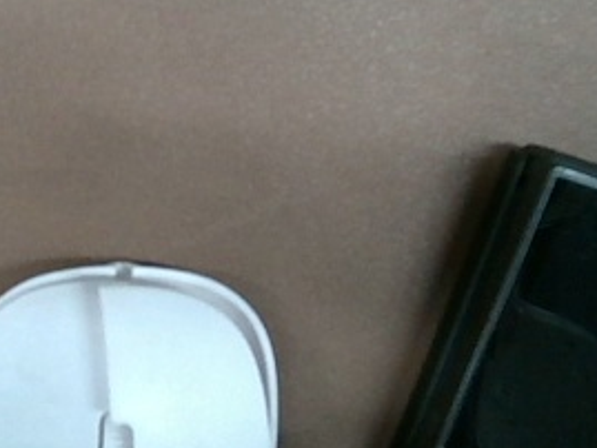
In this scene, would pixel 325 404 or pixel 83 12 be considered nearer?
pixel 83 12

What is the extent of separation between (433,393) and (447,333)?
1.1 centimetres

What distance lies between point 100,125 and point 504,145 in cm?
7.1

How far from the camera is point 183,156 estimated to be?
0.147 m

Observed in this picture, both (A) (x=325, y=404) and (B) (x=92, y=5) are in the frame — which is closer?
(B) (x=92, y=5)

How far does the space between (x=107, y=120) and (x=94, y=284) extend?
0.028 m

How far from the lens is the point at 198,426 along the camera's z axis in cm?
14.1

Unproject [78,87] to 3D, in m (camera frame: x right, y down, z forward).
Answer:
(-0.037, -0.023, 0.141)

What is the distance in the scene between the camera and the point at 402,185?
15.7 cm

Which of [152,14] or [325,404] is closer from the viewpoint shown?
[152,14]

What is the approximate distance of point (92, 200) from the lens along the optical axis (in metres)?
0.146

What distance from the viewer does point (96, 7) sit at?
5.49 inches

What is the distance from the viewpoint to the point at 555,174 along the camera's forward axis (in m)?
0.147

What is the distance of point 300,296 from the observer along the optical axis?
0.515 ft

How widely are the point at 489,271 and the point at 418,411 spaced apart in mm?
28

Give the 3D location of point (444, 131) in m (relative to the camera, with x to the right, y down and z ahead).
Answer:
(0.025, -0.016, 0.156)

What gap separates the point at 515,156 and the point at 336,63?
35mm

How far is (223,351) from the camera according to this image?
14.2 centimetres

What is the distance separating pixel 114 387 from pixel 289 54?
6.3 cm

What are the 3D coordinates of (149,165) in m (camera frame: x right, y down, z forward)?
(-0.026, -0.010, 0.147)

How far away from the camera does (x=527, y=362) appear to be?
0.501ft
